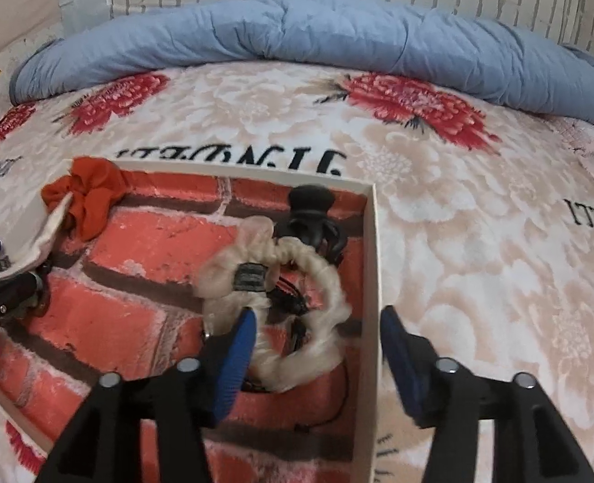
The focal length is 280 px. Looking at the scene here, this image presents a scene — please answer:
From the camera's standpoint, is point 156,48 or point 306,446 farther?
point 156,48

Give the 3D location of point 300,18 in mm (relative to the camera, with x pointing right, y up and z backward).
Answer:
(-2, 438, -427)

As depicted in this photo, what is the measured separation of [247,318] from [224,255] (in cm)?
4.7

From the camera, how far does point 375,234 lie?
6.73 inches

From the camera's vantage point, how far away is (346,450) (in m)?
0.118

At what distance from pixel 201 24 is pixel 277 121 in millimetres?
377

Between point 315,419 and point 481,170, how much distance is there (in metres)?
0.302

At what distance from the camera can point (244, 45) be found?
0.466 meters

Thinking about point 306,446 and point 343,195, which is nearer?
point 306,446

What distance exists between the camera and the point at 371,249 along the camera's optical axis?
17.6 cm

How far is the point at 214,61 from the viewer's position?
491 mm

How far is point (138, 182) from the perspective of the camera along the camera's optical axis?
23.5 centimetres

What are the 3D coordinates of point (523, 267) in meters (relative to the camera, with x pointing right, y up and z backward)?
(0.195, -0.024, -0.184)

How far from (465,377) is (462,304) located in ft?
0.412

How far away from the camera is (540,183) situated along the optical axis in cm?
26.7

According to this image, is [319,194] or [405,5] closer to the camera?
[319,194]

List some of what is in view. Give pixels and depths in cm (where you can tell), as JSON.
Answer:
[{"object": "cream fuzzy scrunchie", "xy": [311, 340]}, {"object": "folded blue quilt", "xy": [316, 38], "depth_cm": 43.3}, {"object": "floral blanket", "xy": [498, 258], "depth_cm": 18.9}]

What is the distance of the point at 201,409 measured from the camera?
0.064 metres
